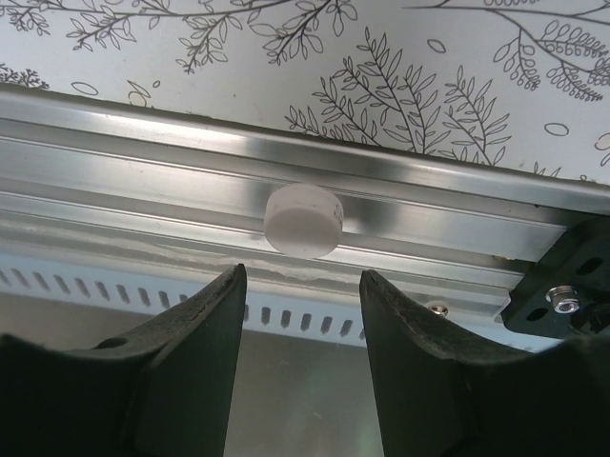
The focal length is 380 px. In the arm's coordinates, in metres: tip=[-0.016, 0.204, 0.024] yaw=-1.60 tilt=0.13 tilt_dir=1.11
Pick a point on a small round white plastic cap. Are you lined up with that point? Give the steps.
Small round white plastic cap: pixel (303, 216)
Where the gripper would land: (304, 264)
Error right in the picture: about -0.001 m
Error up in the picture: about 0.025 m
Picture right, in the arm's axes = (cos(yaw), sin(yaw)) = (cos(-1.60), sin(-1.60)) = (-0.029, -1.000)
Picture up, in the arm's axes = (-sin(yaw), cos(yaw)) = (1.000, -0.029)
Move = error right * picture right + error up * picture up = -0.001 * (-0.029, -1.000) + 0.025 * (1.000, -0.029) = (0.025, 0.000) m
New position = tip + move = (-0.016, 0.204) + (0.025, 0.000) = (0.009, 0.204) m
Distance to move = sqrt(0.025^2 + 0.000^2) = 0.025 m
Lined up (within 0.02 m)? 0.025 >= 0.02, so no
